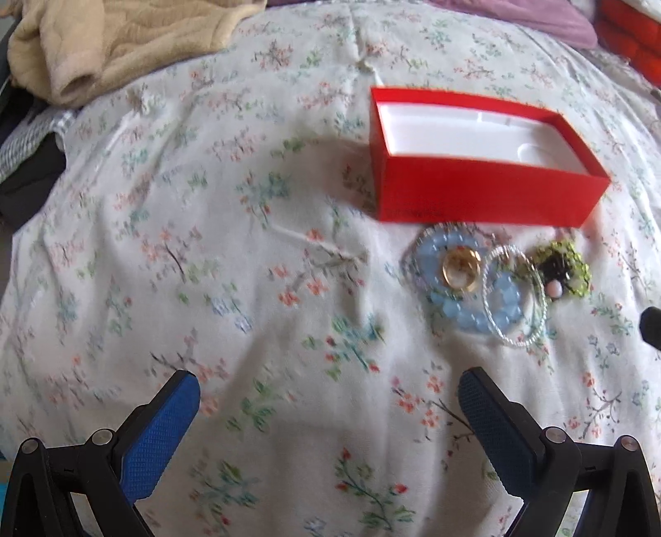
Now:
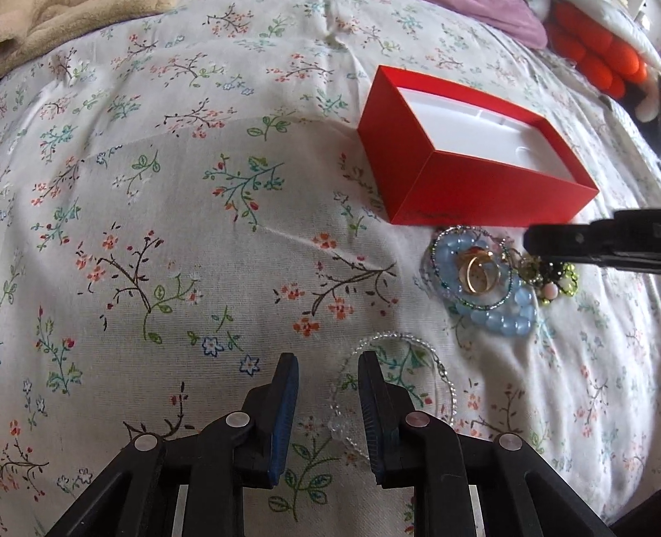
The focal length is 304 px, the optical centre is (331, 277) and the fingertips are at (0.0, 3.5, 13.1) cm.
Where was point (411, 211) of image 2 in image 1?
[398, 211]
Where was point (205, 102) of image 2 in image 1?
[245, 131]
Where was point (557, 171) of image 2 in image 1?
[567, 164]
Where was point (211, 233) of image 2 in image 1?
[234, 229]
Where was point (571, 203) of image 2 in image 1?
[581, 196]
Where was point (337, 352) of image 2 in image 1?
[309, 319]
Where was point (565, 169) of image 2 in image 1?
[577, 162]
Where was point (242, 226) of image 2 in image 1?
[256, 224]
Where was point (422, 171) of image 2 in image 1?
[384, 175]
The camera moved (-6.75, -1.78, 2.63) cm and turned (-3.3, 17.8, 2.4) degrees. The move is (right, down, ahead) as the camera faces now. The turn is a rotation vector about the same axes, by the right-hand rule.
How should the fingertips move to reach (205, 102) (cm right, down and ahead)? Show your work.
In image 1: (245, 131)
Lens distortion: too large to triangulate
Depth ≈ 18.4 cm
Right of the camera ≈ -9.3 cm
Down from the camera ≈ -13.0 cm
From the fingertips = (right, down, depth) − fingertips = (-9.3, -13.0, 18.4) − (0.0, 3.5, 13.1) = (-9.3, -16.5, 5.3) cm
Would the fingertips close on that exact spot? no
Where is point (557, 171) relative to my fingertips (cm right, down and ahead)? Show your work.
In image 1: (567, 164)
Lens distortion: noticeable, but triangulation still works here
Corrected for the turn = (567, 164) rotated by (3.3, -17.8, -2.4) degrees = (441, 157)
Disparity in x = 441 − 557 = -116 px
Pixels from centre = 441 − 331 = 110 px
Depth = (focal length × move right − pixels from centre × move ahead) / disparity = (304 × (-6.75) − 110 × 2.63) / (-116) = (-2052 − 289.3) / (-116) = -2341.3 / (-116) = 20.2 cm
Right of the camera ≈ 20.1 cm
Down from the camera ≈ -9.5 cm
From the fingertips = (right, down, depth) − fingertips = (20.1, -9.5, 20.2) − (0.0, 3.5, 13.1) = (20.1, -13.0, 7.1) cm
Would the fingertips close on that exact spot? no
